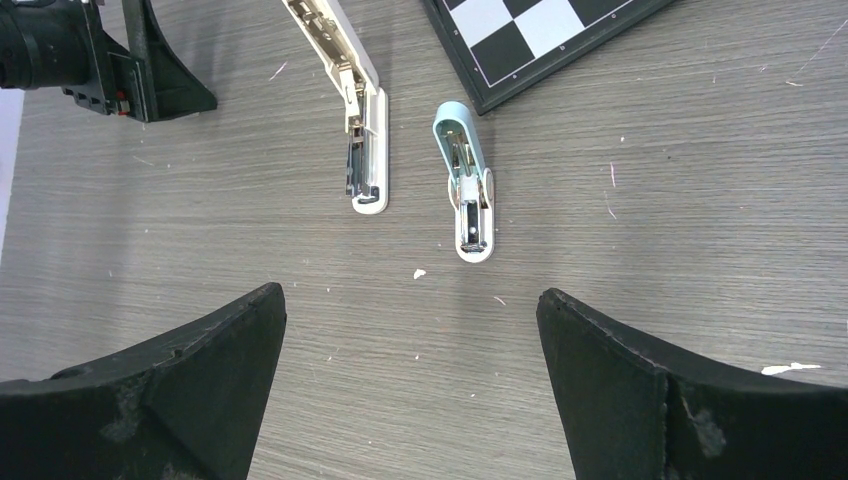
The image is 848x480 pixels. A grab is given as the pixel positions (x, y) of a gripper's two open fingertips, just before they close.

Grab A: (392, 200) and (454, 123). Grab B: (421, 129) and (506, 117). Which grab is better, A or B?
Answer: B

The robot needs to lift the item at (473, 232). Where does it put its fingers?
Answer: [[430, 140], [497, 148]]

